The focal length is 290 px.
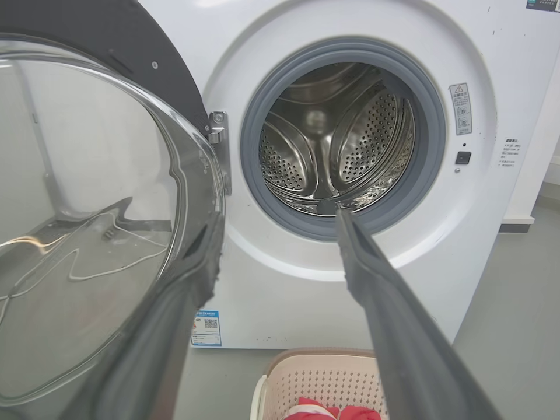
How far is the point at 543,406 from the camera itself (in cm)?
56.2

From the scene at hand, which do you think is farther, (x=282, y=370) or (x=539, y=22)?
(x=282, y=370)

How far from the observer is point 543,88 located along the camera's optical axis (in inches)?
15.88

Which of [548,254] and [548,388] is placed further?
[548,254]

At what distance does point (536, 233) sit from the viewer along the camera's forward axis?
45.71 inches

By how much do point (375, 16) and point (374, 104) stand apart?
0.435 meters

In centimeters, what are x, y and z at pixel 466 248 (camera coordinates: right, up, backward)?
(35.3, -7.3, -53.2)

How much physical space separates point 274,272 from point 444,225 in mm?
331

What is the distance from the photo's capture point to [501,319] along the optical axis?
0.770m

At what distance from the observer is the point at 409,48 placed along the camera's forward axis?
1.315ft

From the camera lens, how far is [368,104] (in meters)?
0.794

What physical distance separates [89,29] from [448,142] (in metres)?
0.499

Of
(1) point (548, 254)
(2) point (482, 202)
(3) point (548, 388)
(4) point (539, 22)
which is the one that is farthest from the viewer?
(1) point (548, 254)

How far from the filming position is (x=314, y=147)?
85.3 cm

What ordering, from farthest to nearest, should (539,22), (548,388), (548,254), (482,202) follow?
(548,254) → (548,388) → (482,202) → (539,22)

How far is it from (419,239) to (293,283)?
25.6cm

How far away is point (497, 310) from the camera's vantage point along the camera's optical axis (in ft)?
2.640

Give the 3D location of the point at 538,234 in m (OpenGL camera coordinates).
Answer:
(1.087, -0.106, -1.152)

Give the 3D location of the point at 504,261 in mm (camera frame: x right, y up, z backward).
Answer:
(809, -187, -1004)

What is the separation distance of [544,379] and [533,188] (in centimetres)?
80.9

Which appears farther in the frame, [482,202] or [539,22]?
[482,202]

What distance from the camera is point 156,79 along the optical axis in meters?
0.302

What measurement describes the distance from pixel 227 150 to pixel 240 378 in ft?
1.615
